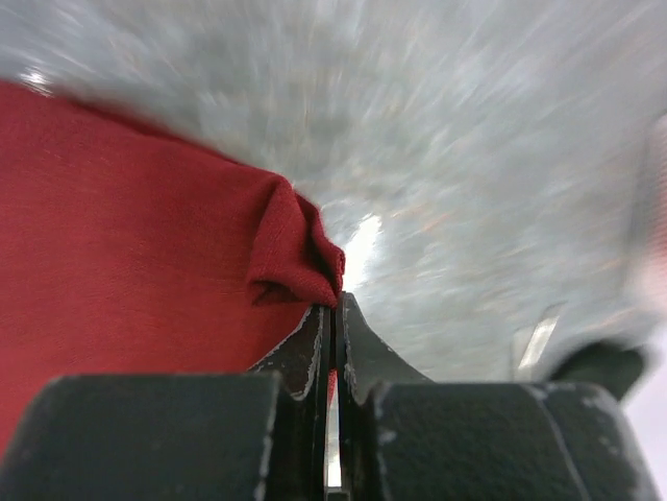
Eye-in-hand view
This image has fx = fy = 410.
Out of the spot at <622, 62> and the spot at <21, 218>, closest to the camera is the spot at <21, 218>.
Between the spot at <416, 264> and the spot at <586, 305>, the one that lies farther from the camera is the spot at <586, 305>.
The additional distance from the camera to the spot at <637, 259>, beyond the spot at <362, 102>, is 0.266 metres.
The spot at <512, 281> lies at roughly 0.445 metres from the camera.
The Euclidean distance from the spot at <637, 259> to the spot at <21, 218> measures 0.678 metres.
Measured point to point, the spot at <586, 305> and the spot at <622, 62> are 0.296 metres apart.
